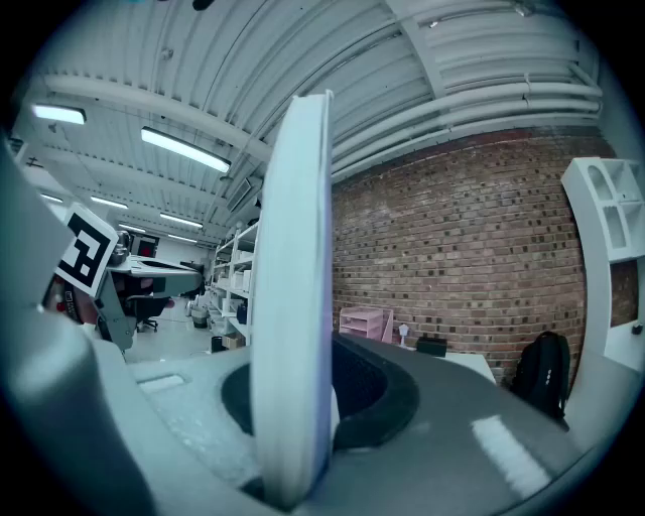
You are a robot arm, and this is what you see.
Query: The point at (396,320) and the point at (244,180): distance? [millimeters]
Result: Straight line: 2714 mm.
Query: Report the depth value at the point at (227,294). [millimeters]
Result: Roughly 2180 mm from the viewpoint.
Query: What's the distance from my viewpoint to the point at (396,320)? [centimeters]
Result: Its depth is about 112.7 cm.
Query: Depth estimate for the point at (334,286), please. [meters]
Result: 1.626 m or so.
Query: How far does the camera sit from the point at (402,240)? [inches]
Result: The camera is 48.0 in from the point at (402,240).
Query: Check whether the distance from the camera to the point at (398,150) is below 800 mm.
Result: nope
